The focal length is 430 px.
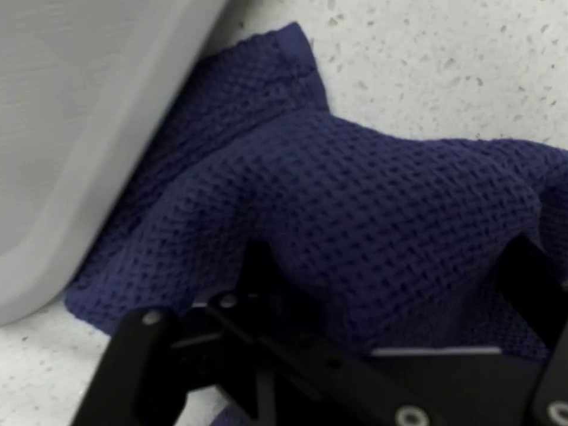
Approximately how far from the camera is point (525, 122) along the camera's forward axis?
15.6cm

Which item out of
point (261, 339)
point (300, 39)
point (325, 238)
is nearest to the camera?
point (261, 339)

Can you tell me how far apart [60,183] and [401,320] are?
0.12 meters

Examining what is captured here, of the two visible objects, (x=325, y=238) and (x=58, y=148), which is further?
(x=58, y=148)

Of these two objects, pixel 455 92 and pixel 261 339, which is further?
pixel 455 92

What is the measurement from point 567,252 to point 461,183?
6.9 cm

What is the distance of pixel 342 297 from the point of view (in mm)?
114

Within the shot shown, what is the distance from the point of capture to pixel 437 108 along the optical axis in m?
0.15

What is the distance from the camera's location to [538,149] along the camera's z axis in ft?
0.45

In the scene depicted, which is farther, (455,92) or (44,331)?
(44,331)

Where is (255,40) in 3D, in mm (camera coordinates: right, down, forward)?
(-9, -55, 137)

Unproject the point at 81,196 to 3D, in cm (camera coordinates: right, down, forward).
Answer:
(-6.5, -0.5, 14.2)

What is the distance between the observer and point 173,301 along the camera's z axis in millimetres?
139

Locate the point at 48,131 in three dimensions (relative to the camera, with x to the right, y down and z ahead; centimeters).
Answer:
(-7.8, -2.7, 14.6)

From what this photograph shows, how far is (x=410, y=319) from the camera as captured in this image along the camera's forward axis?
11.5 cm

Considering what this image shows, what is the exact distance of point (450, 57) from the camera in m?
0.14

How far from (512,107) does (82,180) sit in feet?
0.50

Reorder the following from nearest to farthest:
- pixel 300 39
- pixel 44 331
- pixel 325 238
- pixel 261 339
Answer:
pixel 261 339 → pixel 325 238 → pixel 300 39 → pixel 44 331

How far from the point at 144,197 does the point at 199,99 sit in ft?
0.13

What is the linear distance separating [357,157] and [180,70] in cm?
5.7

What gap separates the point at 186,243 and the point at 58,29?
2.93 inches

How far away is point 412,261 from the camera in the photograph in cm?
11.4

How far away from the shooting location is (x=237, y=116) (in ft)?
0.47
